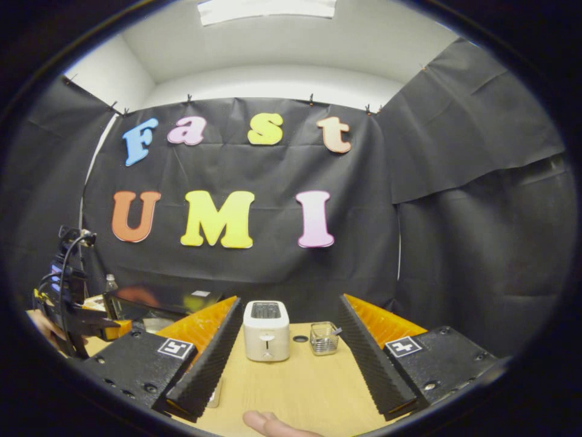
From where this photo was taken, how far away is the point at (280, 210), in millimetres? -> Approximately 922 millimetres.
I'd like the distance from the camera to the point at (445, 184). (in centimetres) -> Looks like 60.5 centimetres.
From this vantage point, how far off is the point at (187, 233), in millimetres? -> 833 millimetres, roughly.
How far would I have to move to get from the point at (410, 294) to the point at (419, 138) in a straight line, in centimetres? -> Straight line: 86.4 centimetres.
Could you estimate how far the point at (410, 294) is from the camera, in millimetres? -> Its depth is about 759 millimetres.
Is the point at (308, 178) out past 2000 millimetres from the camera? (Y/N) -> N.
